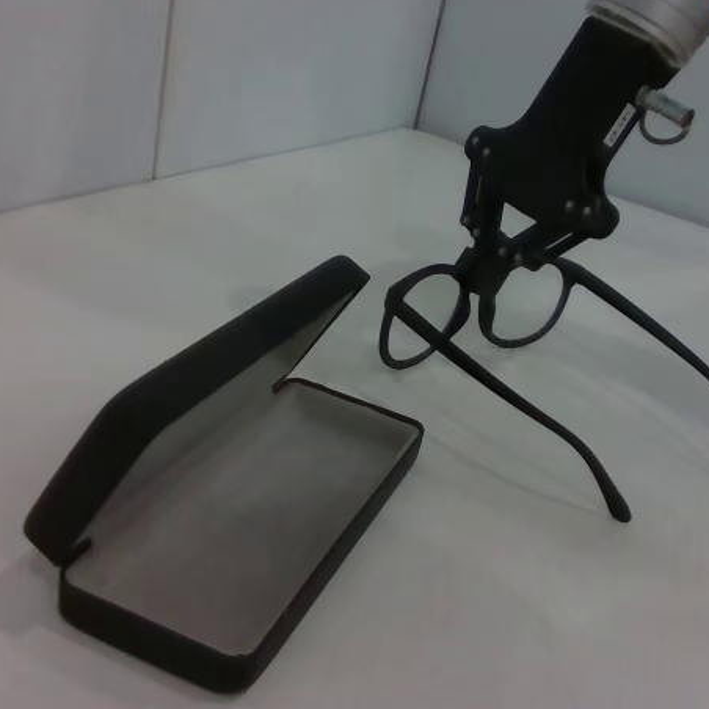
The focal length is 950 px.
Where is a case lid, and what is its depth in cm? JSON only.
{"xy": [303, 308], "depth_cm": 32.4}
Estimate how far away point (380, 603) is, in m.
0.325
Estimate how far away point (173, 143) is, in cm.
64.9
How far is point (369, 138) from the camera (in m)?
0.887
